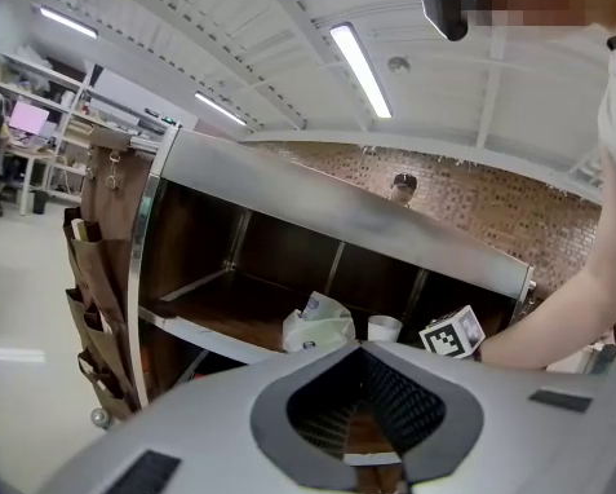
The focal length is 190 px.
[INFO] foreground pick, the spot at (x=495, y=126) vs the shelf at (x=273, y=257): the shelf at (x=273, y=257)
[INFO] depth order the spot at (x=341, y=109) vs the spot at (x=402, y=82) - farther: the spot at (x=341, y=109)
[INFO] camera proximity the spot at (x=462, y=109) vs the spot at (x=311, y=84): the spot at (x=462, y=109)
